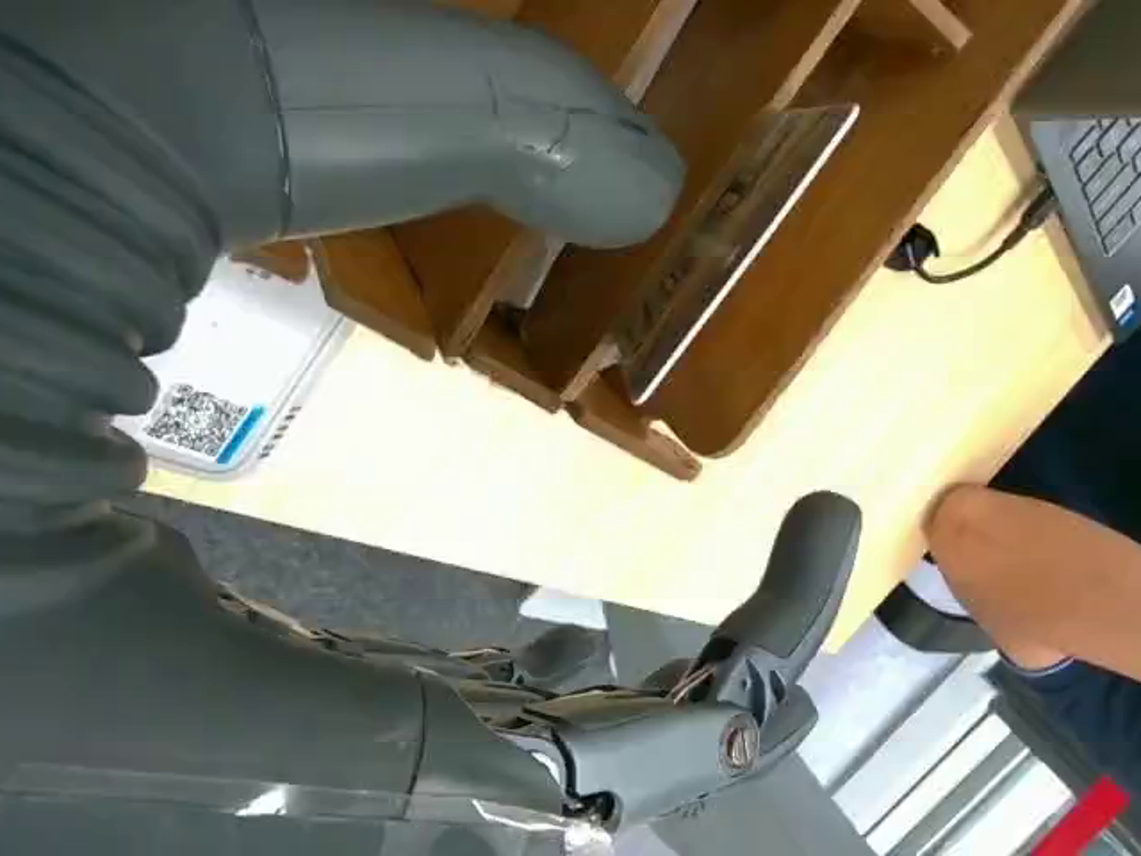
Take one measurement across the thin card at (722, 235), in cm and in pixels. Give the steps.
Actual size ≈ 5.4 cm
Edge pixels: (624, 370), (816, 107)
Size in the image = sqrt((816 - 624)^2 + (370 - 107)^2) = 326 px
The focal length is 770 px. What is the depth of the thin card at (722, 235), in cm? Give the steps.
Distance = focal length * actual size / size in the image = 770 * 5.4 / 326 = 12.8 cm
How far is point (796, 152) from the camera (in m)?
0.122
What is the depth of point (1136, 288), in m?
0.484
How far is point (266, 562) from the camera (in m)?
1.181
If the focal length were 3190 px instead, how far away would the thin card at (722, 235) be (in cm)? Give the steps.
Distance = focal length * actual size / size in the image = 3190 * 5.4 / 326 = 52.8 cm
